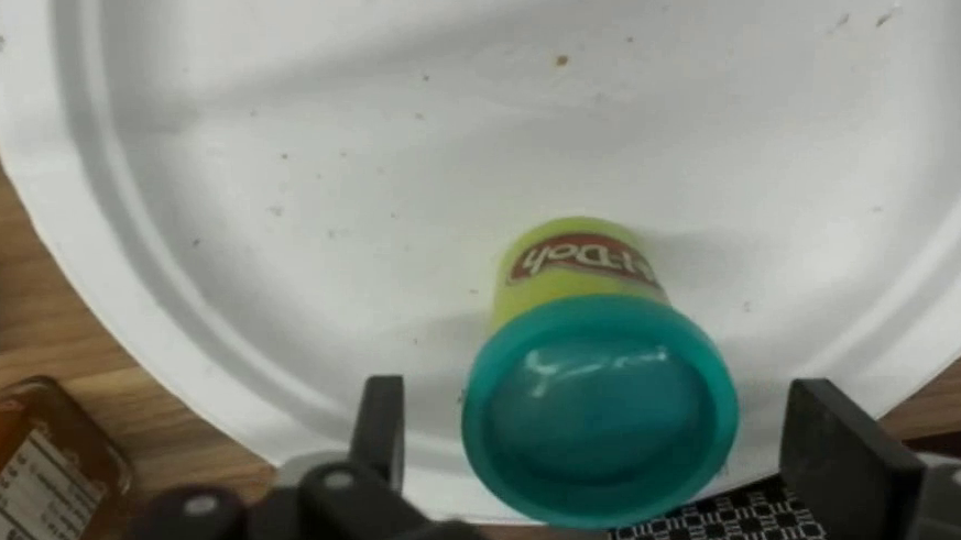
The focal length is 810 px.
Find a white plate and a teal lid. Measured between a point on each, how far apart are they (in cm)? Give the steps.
White plate: at (308, 86), depth ≈ 17.2 cm
Teal lid: at (602, 397), depth ≈ 14.8 cm
Difference in the image plane ≈ 8.6 cm
Depth difference = 17.2 − 14.8 = 2.4 cm
Straight-line distance = √(difference in the image plane² + depth difference²) = √(8.6² + 2.4²) = 8.9 cm
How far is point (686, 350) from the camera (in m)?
0.14
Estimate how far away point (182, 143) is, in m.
0.18
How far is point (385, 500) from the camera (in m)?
0.11
